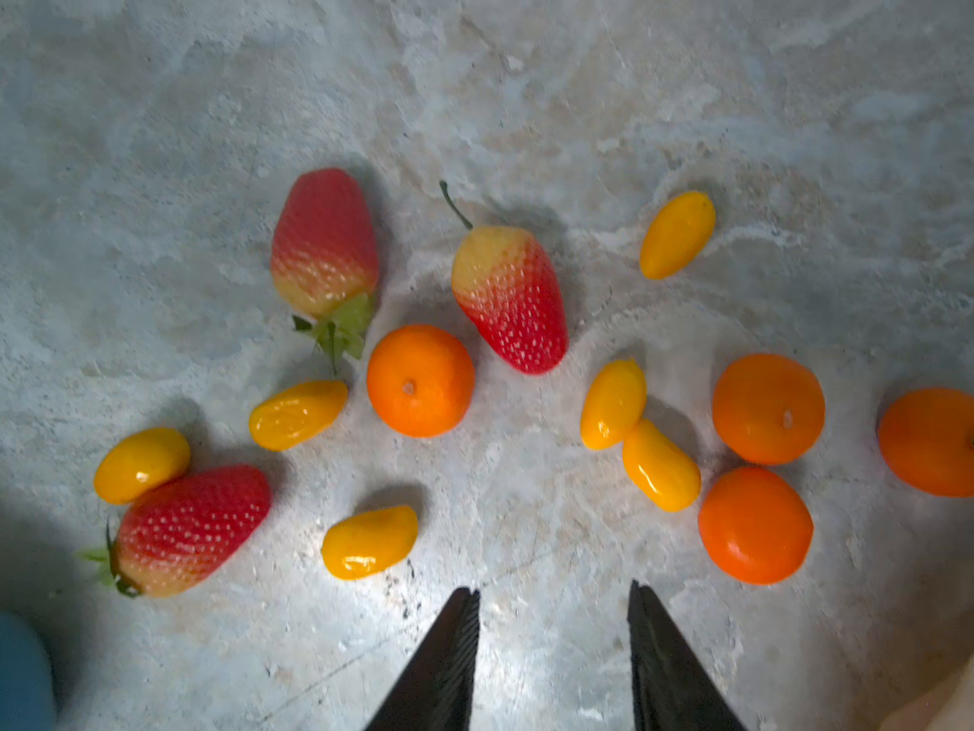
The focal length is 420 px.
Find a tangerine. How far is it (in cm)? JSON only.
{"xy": [421, 367], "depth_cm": 16.2}
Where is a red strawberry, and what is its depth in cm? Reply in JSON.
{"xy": [505, 281], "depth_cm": 16.2}
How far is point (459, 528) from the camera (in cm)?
19.3
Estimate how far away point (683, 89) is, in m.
0.19
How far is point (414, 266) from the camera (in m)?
0.19
